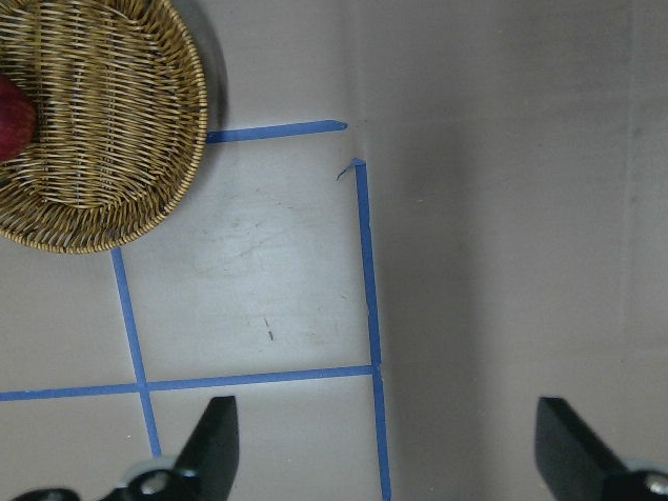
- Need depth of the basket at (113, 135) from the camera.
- roughly 43.9 cm
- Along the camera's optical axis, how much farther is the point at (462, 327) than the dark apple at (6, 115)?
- roughly 9.0 cm
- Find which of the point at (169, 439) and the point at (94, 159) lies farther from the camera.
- the point at (169, 439)
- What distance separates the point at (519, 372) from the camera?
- roughly 48.9 cm
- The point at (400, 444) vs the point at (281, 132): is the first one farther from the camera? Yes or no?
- yes
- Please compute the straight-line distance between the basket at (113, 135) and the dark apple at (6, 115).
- roughly 7.9 cm
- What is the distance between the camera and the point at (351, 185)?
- roughly 44.8 cm
